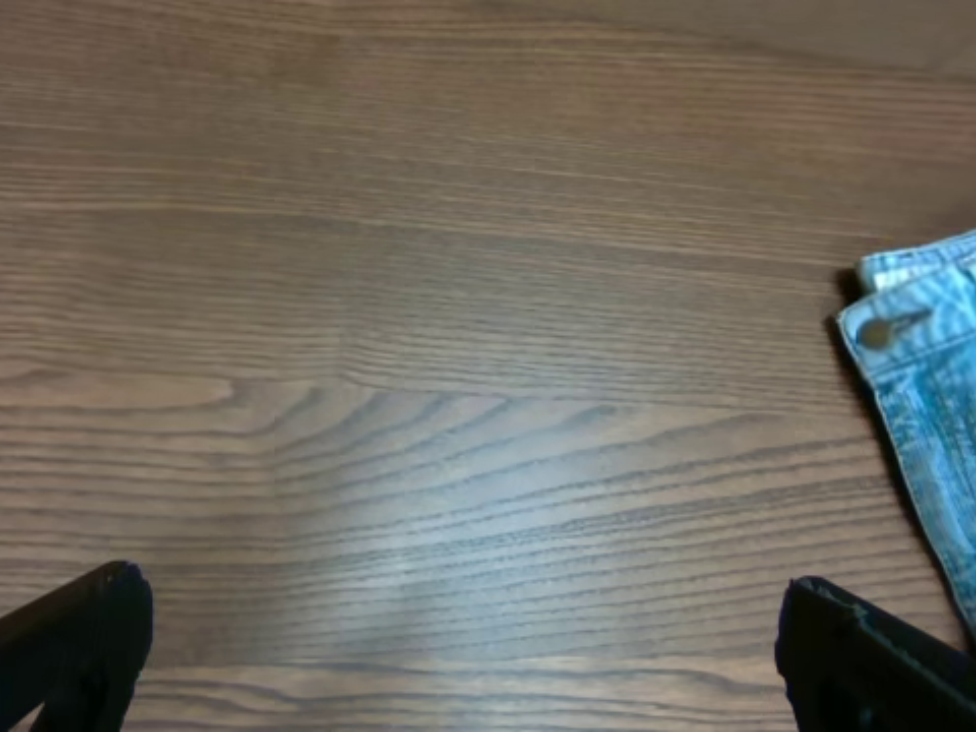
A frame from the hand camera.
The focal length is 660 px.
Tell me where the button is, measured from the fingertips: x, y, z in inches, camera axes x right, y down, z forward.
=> (8.8, -2.2, 10.4)
